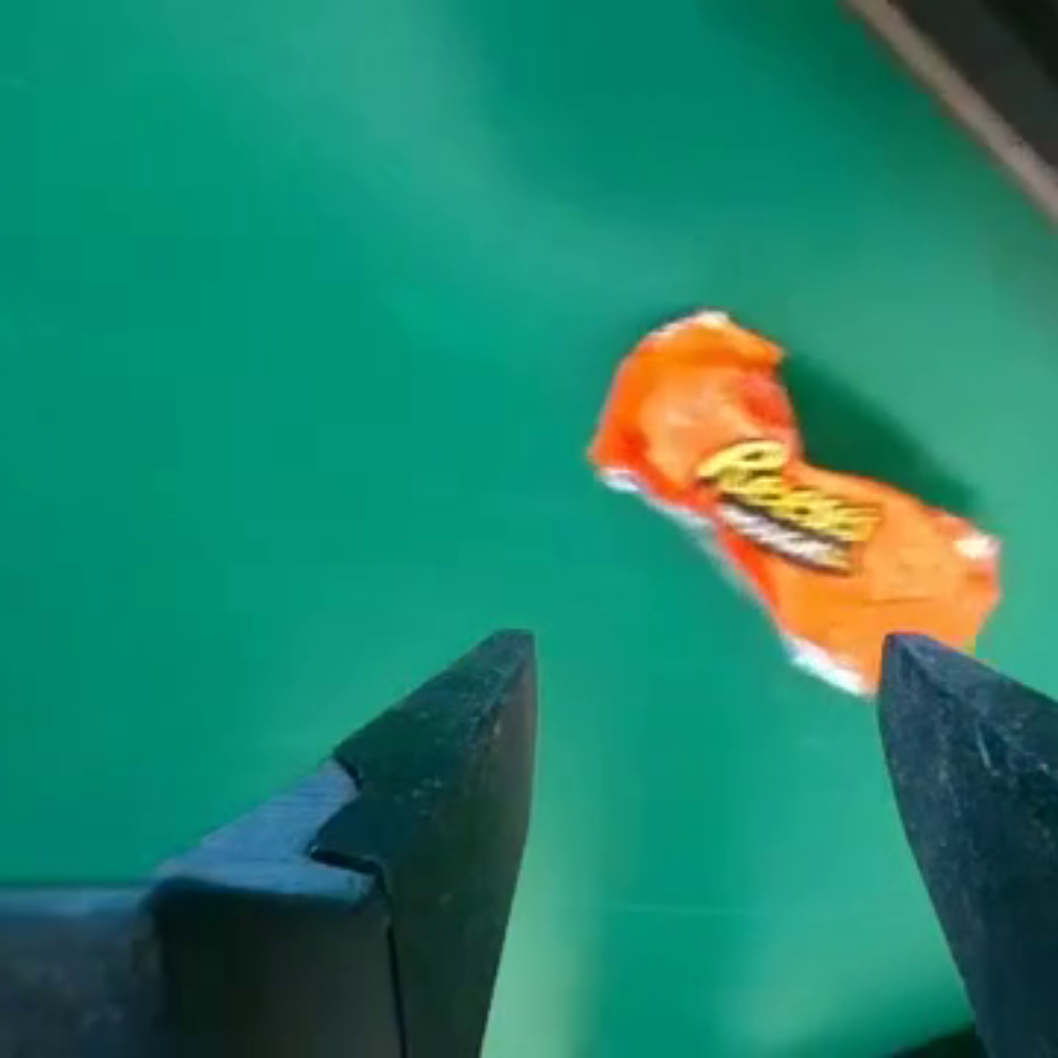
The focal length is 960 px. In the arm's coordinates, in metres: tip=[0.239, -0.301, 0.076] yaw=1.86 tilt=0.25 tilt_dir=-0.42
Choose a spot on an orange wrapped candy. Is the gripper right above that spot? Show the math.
Orange wrapped candy: pixel (792, 530)
Where the gripper would land: (758, 480)
Offset right in the picture ≈ 0.007 m
Offset up in the picture ≈ -0.009 m
Picture right, in the arm's axes = (cos(yaw), sin(yaw)) = (cos(1.86), sin(1.86)) = (-0.285, 0.958)
Picture up, in the arm's axes = (-sin(yaw), cos(yaw)) = (-0.958, -0.285)
Move = offset right × picture right + offset up × picture up = 0.007 × (-0.285, 0.958) + (-0.009) × (-0.958, -0.285) = (0.007, 0.009) m
New position = tip + move = (0.239, -0.301) + (0.007, 0.009) = (0.246, -0.292) m
Length of the move = √(0.007² + 0.009²) = 0.011 m
Lined up (within 0.02 m)? 0.011 < 0.02, so yes
